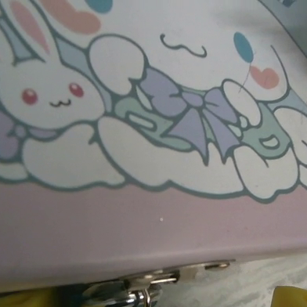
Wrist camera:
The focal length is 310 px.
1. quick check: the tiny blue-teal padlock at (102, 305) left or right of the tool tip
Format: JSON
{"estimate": "left"}
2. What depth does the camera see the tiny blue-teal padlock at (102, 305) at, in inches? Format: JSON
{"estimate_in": 3.6}
